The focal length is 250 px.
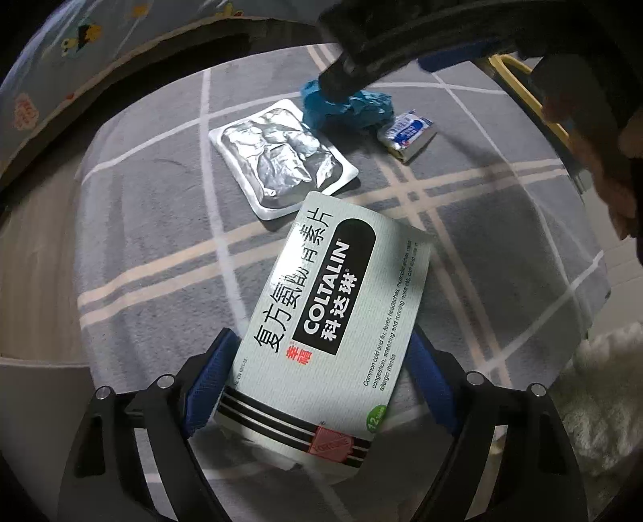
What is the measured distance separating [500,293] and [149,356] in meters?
0.221

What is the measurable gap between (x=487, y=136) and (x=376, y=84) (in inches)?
4.70

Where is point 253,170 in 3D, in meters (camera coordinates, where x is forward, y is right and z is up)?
(0.144, -0.043, 0.060)

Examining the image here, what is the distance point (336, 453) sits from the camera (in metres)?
0.086

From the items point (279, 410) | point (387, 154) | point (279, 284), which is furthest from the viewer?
point (387, 154)

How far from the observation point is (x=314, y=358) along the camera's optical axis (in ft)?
0.331

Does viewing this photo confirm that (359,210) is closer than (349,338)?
No

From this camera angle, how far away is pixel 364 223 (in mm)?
123

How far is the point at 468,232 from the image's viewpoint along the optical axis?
14.5 cm

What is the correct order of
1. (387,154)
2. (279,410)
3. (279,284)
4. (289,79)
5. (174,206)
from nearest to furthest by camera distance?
(279,410)
(279,284)
(174,206)
(387,154)
(289,79)

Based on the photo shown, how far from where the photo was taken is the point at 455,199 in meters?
0.152

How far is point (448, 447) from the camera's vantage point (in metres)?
0.103

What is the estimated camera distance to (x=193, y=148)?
0.500 feet

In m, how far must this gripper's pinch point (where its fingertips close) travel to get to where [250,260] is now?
0.054

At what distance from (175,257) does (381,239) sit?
0.383ft

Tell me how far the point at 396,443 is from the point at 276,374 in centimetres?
7.8

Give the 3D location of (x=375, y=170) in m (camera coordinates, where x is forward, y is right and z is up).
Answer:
(0.155, 0.036, 0.064)

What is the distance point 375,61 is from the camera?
70 mm

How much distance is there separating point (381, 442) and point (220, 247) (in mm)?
140

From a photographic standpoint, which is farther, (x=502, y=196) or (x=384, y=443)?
(x=502, y=196)

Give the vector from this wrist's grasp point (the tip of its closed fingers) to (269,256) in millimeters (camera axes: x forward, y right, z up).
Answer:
(2, -28, 39)

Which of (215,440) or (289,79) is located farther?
(289,79)

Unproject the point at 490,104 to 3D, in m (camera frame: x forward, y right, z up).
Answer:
(0.196, 0.202, 0.193)

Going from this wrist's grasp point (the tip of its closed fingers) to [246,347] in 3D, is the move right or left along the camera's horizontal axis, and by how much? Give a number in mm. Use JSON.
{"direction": "left", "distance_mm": 34}

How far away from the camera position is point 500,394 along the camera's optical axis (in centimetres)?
6.0

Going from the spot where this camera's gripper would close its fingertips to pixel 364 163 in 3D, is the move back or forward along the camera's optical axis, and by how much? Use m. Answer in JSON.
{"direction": "forward", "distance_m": 0.025}

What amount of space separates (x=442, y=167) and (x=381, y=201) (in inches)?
2.54
